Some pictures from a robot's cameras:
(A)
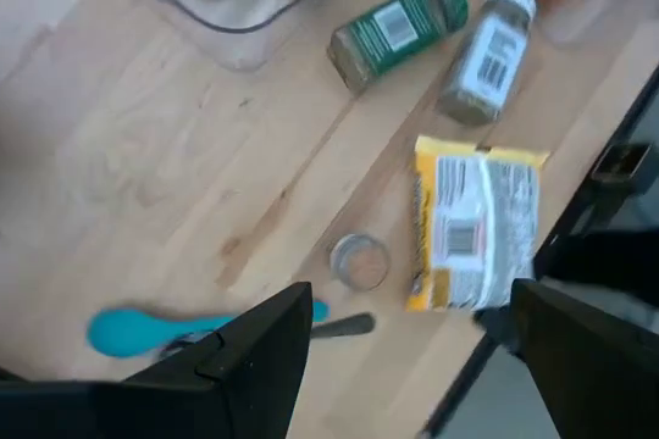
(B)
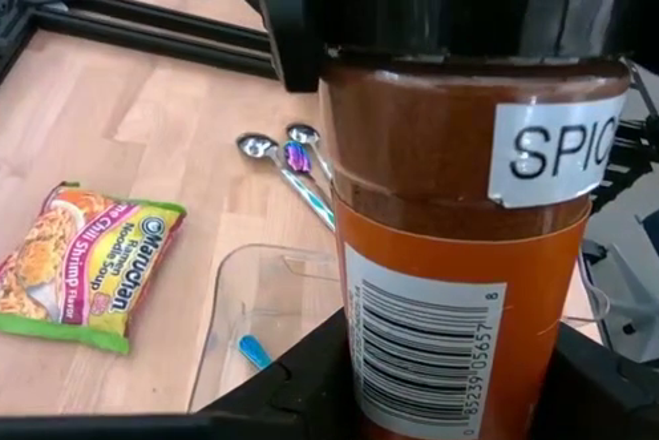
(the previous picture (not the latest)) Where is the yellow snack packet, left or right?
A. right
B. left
A. right
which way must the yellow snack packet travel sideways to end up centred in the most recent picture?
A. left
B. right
B. right
